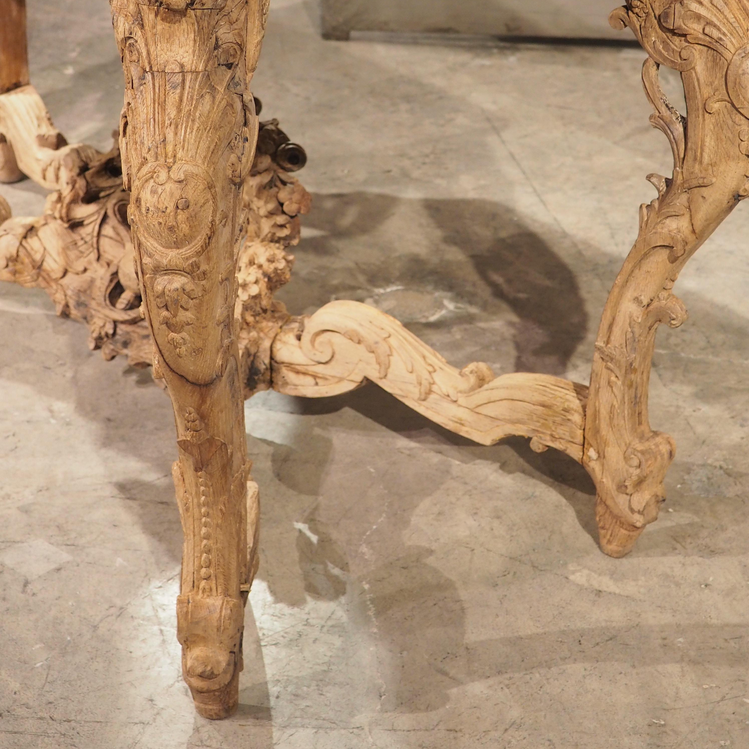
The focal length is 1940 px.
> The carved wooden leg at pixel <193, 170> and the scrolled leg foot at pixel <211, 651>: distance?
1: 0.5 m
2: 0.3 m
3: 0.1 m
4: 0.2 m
1
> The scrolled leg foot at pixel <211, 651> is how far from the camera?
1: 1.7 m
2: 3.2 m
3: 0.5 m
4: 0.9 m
1
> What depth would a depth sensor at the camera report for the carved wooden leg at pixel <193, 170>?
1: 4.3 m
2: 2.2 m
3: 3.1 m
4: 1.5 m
4
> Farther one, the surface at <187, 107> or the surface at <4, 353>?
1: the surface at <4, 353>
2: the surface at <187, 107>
1
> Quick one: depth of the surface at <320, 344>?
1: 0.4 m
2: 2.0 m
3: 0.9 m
2
